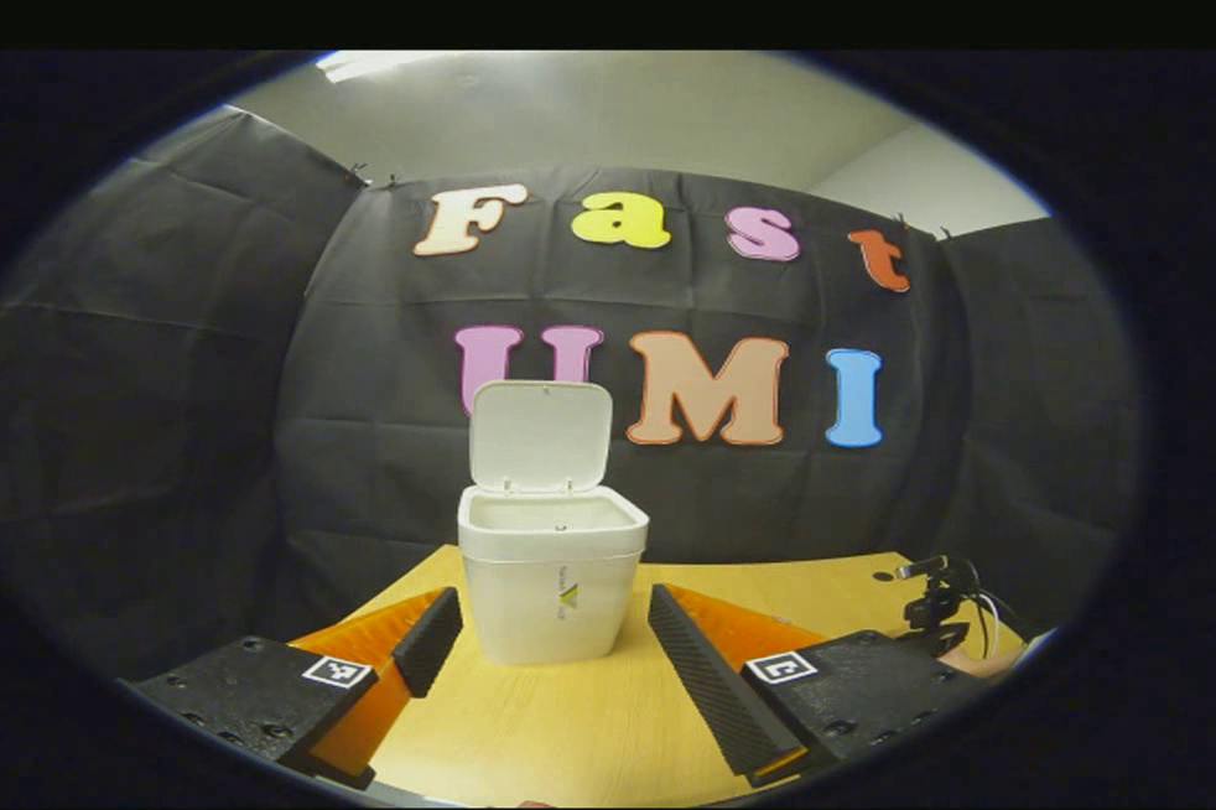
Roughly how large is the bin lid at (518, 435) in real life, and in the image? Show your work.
Real size ≈ 19.1 cm
Opposite edges: (469, 435), (609, 435)
Apparent size = 609 - 469 = 140 px
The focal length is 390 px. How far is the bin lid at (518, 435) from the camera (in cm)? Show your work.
Distance from the camera = focal length × real size / apparent size = 390 × 19.1 / 140 = 53.2 cm
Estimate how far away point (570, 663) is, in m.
0.439
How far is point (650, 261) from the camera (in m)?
0.741
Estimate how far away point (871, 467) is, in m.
0.684
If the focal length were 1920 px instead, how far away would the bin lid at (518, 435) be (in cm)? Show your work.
Distance from the camera = focal length × real size / apparent size = 1920 × 19.1 / 140 = 261.9 cm
